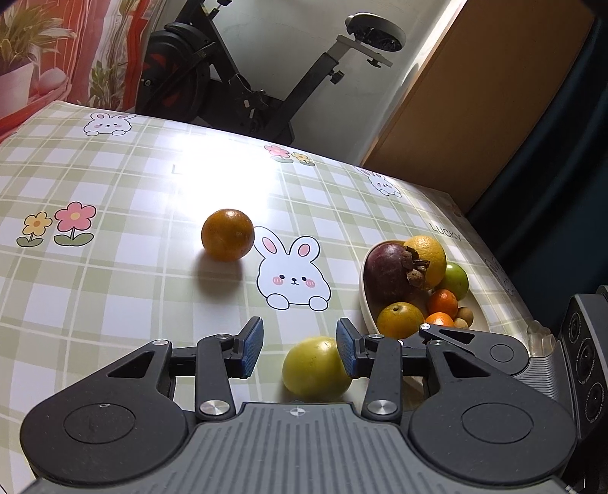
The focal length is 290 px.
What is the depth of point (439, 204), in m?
0.563
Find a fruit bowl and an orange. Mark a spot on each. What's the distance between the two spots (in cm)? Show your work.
Fruit bowl: pixel (366, 306), depth ≈ 22.7 cm
Orange: pixel (227, 234), depth ≈ 20.9 cm
Gap across the image ≈ 12.3 cm
Depth gap = 22.7 - 20.9 = 1.8 cm
Straight-line distance = √(gap across the image² + depth gap²) = √(12.3² + 1.8²) = 12.4 cm
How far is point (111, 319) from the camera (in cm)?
15.9
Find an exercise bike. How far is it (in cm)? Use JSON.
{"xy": [178, 88], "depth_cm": 90.6}
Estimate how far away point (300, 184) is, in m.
0.368
